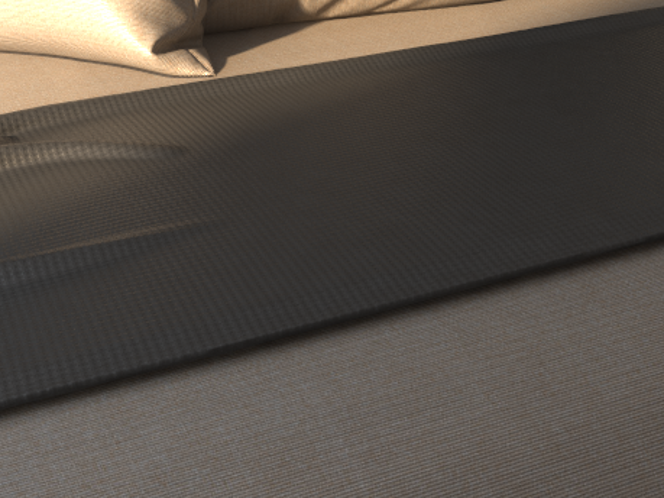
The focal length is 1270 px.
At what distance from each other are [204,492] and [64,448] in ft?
0.40

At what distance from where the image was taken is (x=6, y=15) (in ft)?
5.96

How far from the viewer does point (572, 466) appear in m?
1.04

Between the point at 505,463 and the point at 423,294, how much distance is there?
0.19 m

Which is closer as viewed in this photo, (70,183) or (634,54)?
(70,183)

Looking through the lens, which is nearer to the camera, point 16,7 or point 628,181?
point 628,181

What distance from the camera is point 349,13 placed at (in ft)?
6.65

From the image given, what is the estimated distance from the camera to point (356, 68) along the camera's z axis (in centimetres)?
169

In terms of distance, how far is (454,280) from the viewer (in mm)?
1172

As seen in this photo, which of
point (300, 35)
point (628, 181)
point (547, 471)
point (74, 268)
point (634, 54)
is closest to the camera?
point (547, 471)

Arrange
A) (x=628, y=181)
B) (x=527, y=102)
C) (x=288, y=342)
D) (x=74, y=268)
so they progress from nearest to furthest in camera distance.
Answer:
(x=288, y=342) → (x=74, y=268) → (x=628, y=181) → (x=527, y=102)

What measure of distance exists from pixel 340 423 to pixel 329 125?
1.81ft

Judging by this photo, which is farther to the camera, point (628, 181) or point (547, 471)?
point (628, 181)

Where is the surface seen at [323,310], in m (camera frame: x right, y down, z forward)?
(-0.01, 0.05, 1.13)

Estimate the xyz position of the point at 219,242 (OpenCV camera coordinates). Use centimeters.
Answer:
(-11, -1, 124)

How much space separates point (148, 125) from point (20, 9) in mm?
395

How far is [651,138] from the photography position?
1444 mm

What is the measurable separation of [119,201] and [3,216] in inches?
4.6

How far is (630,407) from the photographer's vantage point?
1.08 meters

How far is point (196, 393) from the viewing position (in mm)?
1067

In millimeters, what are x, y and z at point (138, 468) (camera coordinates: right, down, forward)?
(-149, 169, 996)

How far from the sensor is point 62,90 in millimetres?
1733

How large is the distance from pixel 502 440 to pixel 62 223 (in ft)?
1.69
